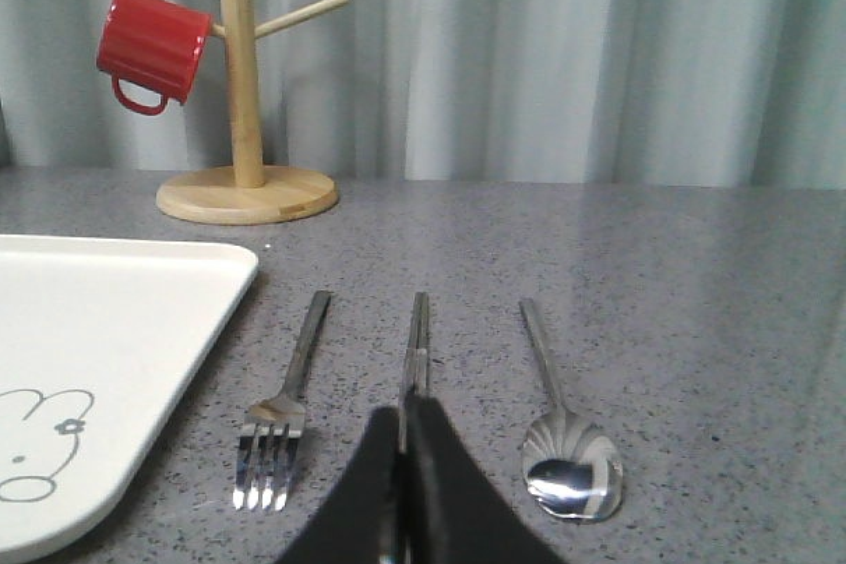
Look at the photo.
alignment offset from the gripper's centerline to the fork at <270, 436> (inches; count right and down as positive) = -2.0, 3.2
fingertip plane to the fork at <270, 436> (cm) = 12.4
